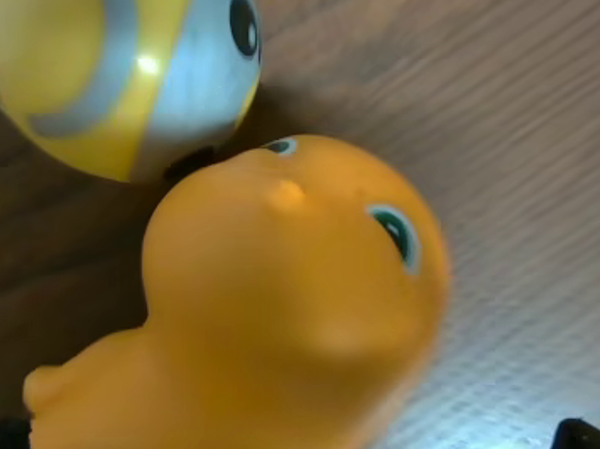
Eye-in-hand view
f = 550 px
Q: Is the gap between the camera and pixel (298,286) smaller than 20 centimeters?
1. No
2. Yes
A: 2. Yes
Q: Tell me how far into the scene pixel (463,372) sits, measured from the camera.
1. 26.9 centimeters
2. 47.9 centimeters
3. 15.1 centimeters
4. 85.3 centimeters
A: 3. 15.1 centimeters
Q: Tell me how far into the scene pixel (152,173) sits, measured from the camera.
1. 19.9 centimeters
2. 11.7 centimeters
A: 2. 11.7 centimeters
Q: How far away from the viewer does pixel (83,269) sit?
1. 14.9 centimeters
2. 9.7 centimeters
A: 1. 14.9 centimeters
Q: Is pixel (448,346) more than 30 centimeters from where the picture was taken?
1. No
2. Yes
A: 1. No
